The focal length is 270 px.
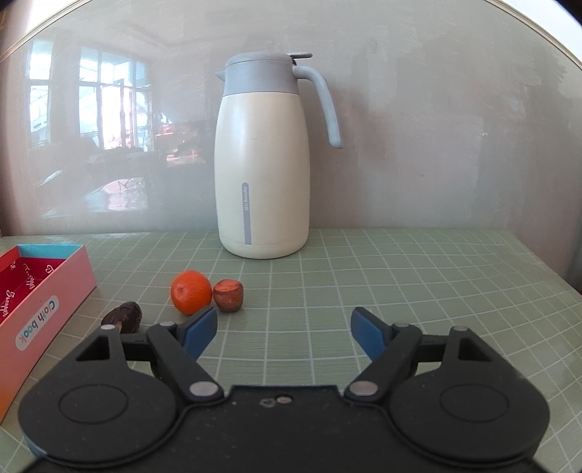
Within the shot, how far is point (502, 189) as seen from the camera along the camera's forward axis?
0.418 metres

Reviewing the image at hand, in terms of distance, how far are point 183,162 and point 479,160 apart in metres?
0.540

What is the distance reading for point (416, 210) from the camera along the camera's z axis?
44.5 centimetres

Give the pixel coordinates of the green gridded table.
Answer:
(400, 276)

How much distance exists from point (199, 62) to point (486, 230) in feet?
2.009

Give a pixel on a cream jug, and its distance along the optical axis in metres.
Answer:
(262, 170), 0.297 metres

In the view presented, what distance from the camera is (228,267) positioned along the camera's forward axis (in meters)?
0.326

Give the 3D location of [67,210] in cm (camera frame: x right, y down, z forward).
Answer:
(-48.1, -8.3, 45.2)

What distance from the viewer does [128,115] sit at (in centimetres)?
38.0

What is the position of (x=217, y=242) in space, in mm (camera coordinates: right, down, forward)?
(-100, -9, 394)

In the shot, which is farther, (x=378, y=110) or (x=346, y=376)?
(x=378, y=110)

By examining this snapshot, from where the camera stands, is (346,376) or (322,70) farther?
(322,70)

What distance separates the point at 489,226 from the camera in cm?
45.0

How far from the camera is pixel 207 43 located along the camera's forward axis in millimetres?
334

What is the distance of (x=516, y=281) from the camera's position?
273mm

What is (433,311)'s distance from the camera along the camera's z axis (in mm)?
241

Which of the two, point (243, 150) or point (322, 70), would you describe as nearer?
point (243, 150)

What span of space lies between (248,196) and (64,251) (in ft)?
0.817

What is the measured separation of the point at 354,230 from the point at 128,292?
1.111 feet
